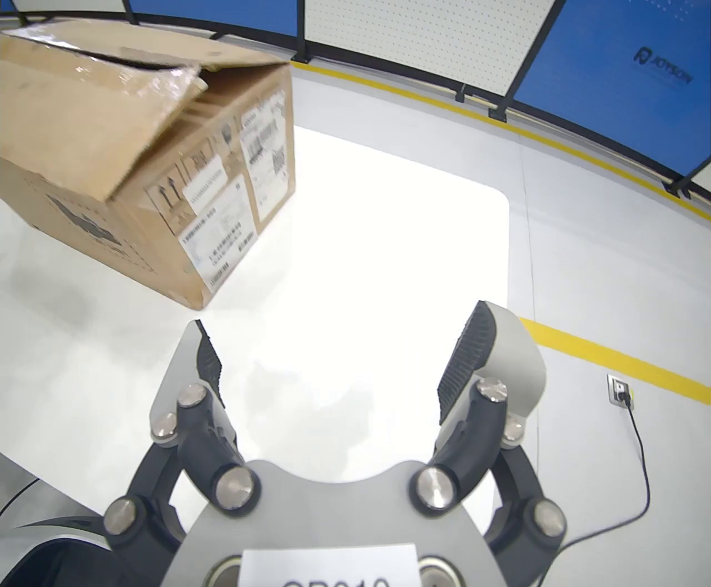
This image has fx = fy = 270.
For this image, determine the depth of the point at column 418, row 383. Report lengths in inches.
11.3 in
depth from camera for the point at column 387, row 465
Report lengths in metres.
0.247 m
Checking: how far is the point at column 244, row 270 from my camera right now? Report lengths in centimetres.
32.9 cm
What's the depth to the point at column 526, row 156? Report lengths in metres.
1.650 m
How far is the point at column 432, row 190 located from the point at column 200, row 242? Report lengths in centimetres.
35.4 cm
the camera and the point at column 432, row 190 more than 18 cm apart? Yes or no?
Yes
